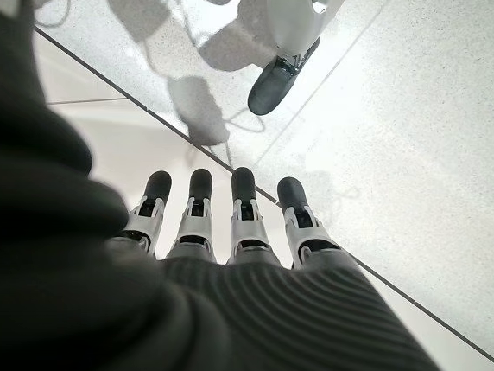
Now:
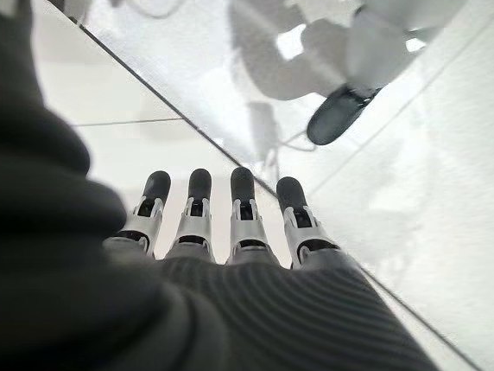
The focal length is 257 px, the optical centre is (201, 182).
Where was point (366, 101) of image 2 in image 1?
[297, 70]
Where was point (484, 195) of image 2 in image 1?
[399, 145]
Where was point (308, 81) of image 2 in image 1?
[247, 54]
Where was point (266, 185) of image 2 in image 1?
[217, 157]
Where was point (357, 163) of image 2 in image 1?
[294, 129]
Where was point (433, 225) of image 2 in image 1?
[361, 176]
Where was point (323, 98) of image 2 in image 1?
[260, 69]
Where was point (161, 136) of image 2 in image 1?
[107, 115]
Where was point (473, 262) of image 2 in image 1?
[395, 204]
